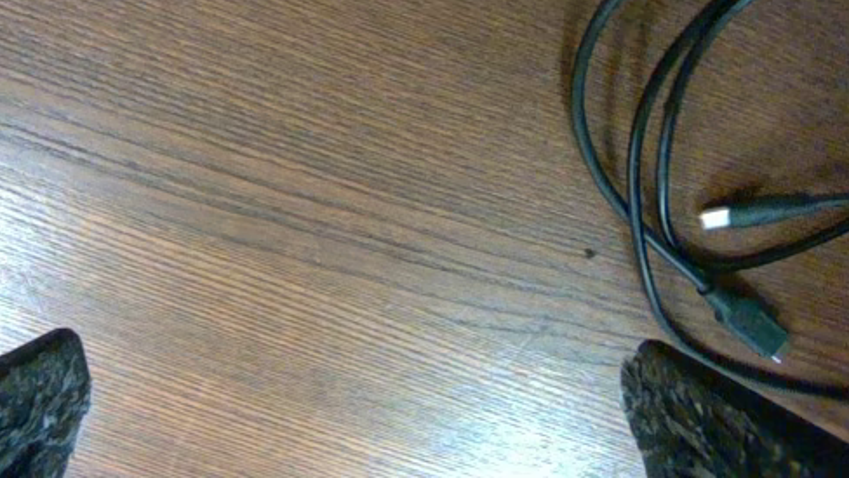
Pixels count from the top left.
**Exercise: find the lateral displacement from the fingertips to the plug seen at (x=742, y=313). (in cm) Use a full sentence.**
Compared with the fingertips, the plug seen at (x=742, y=313) sits off to the side by 12.3 centimeters right.

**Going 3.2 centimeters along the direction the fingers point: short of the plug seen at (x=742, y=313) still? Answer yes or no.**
Yes.

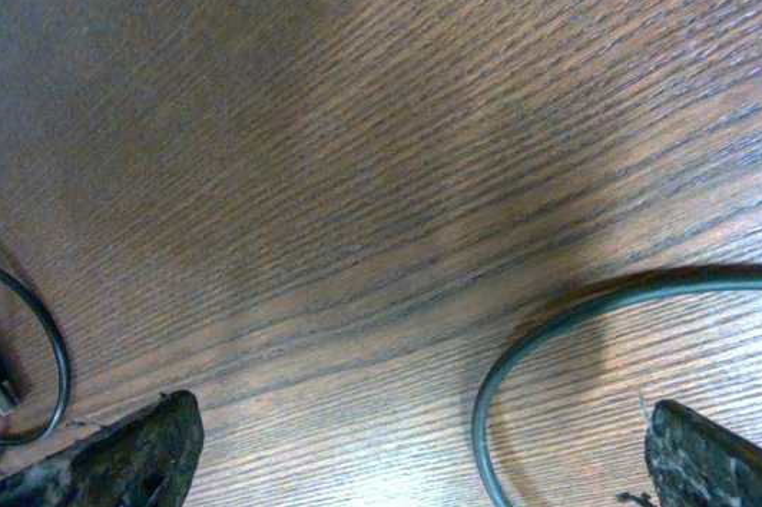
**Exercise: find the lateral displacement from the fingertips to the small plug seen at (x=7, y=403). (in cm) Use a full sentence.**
Compared with the fingertips, the small plug seen at (x=7, y=403) sits off to the side by 18.5 centimeters left.

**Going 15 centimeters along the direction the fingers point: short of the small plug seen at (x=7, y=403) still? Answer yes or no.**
No.

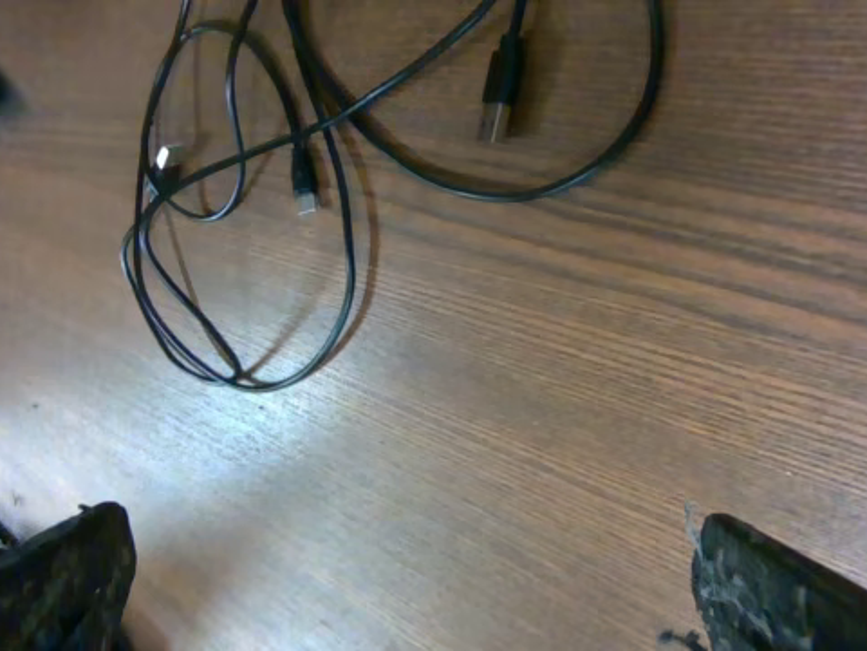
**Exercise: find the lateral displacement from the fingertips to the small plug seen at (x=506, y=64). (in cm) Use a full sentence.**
Compared with the fingertips, the small plug seen at (x=506, y=64) sits off to the side by 2.8 centimeters right.

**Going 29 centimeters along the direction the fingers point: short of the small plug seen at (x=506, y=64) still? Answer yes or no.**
No.

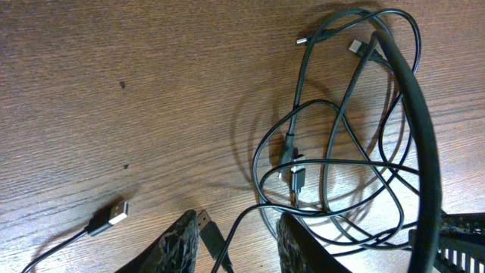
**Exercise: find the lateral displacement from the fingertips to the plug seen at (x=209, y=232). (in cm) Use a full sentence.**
Compared with the fingertips, the plug seen at (x=209, y=232) sits off to the side by 2.6 centimeters left.

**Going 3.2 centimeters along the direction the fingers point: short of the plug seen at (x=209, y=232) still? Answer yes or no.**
Yes.

